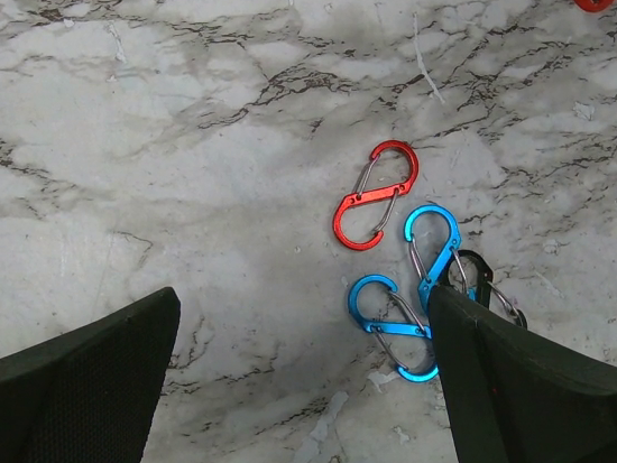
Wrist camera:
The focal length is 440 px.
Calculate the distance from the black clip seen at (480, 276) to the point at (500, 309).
19 mm.
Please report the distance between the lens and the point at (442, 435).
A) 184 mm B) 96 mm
A) 184 mm
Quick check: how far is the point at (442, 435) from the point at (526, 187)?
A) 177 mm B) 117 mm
B) 117 mm
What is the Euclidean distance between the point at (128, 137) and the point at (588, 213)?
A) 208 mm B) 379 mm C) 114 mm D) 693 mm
A) 208 mm
